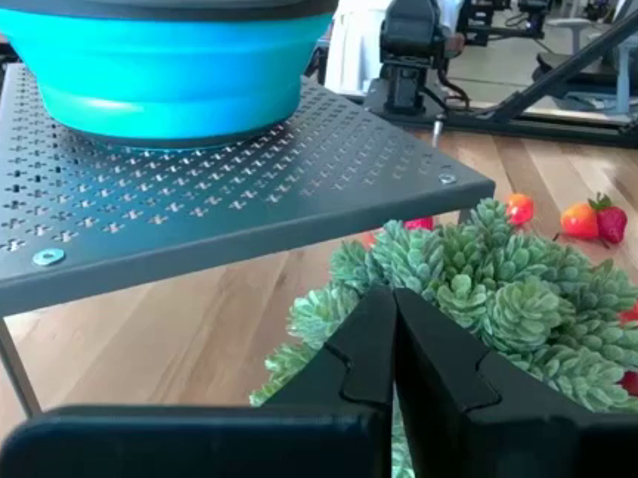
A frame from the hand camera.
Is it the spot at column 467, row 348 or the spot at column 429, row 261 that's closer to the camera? The spot at column 467, row 348
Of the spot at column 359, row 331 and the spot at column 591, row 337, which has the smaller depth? The spot at column 359, row 331
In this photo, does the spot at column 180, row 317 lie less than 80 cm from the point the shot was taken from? Yes
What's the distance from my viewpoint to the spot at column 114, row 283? Approx. 17.8 cm
